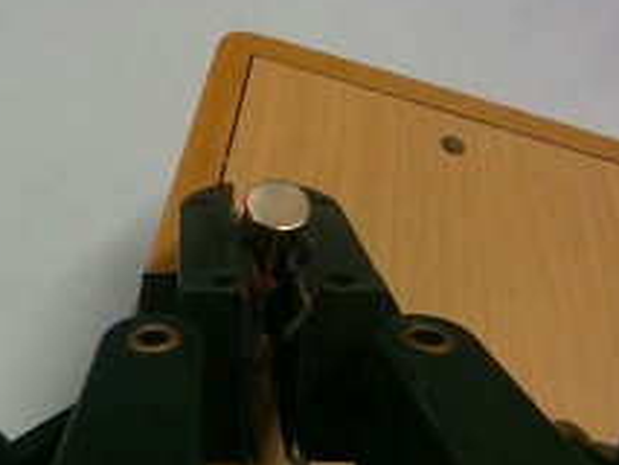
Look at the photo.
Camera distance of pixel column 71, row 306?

18.6 centimeters.

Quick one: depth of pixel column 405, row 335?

7.3 centimeters.

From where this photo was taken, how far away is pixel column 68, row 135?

23.6 centimeters.

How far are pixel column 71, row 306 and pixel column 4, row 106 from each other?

11.0 centimeters.

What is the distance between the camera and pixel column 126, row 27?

28.9 centimeters.

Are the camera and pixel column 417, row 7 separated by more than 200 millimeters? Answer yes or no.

Yes.

